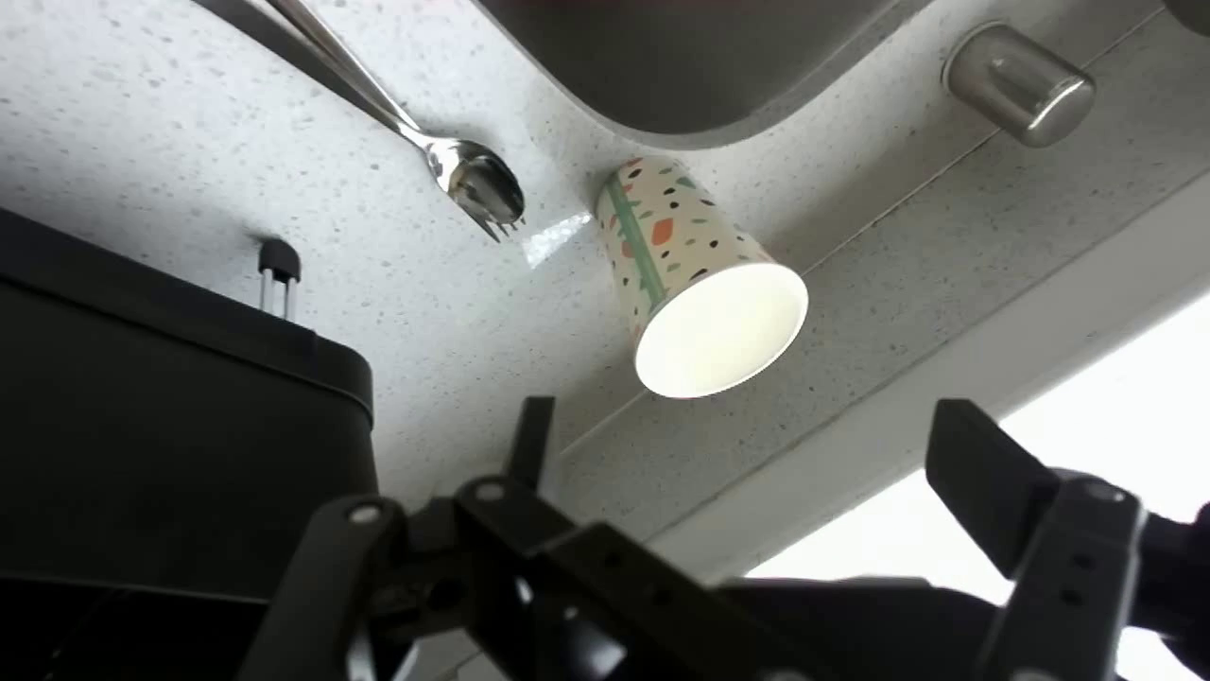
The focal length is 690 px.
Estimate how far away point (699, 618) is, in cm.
7.8
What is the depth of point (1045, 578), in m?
0.087
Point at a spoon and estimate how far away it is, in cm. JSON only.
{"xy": [473, 176], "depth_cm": 32.9}
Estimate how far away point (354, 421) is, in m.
0.304
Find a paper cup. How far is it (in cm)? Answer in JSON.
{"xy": [712, 299], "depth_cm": 31.2}
